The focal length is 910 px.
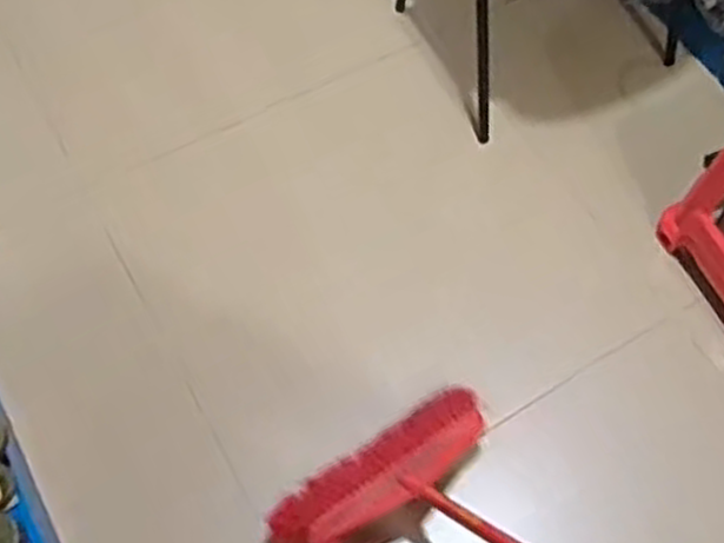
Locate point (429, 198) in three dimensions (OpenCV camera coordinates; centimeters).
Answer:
(13.3, -14.4, 178.9)

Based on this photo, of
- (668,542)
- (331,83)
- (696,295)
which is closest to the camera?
(668,542)

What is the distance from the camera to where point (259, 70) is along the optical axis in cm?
193.1

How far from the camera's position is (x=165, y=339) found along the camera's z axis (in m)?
1.662

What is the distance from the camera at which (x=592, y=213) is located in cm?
175.4

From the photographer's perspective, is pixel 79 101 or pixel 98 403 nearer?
pixel 98 403

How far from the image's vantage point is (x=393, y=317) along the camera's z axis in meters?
1.671

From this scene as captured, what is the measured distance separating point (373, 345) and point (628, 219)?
554 mm

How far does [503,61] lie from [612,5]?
351mm

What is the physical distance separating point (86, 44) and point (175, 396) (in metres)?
0.893

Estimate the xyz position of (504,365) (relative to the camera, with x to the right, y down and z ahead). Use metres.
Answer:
(0.253, 0.166, 1.609)

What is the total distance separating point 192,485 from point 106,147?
73.0 cm

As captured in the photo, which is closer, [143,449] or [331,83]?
[143,449]

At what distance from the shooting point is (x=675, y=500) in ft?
4.970

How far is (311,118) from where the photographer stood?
1.888 m

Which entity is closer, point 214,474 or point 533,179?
point 214,474

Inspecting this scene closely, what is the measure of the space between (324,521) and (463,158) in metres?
0.786

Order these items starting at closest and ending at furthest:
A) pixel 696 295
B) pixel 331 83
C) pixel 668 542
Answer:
pixel 668 542 → pixel 696 295 → pixel 331 83

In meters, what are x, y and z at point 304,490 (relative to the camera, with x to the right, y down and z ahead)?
(-0.084, 0.332, 1.428)

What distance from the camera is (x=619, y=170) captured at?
5.931ft

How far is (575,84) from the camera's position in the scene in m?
1.938

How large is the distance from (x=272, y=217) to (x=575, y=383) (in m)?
0.649

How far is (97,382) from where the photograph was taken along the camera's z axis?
1625mm
